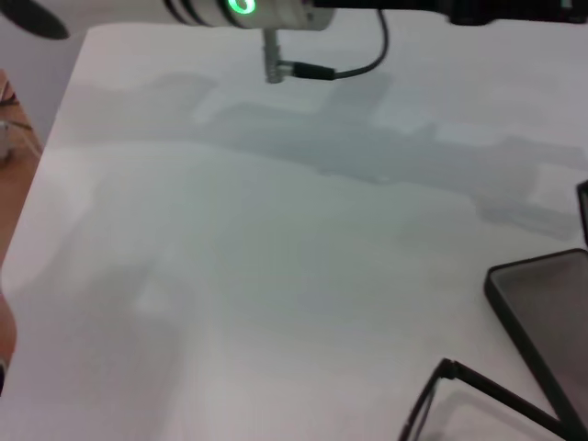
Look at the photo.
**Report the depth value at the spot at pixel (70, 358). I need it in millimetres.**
Roughly 311 mm.

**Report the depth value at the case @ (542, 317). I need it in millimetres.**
Roughly 305 mm.

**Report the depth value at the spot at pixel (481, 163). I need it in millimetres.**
Roughly 400 mm.

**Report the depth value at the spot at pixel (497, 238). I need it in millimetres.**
Roughly 354 mm.

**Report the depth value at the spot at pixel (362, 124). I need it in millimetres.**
Roughly 438 mm.

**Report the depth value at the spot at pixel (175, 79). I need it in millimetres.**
Roughly 496 mm.

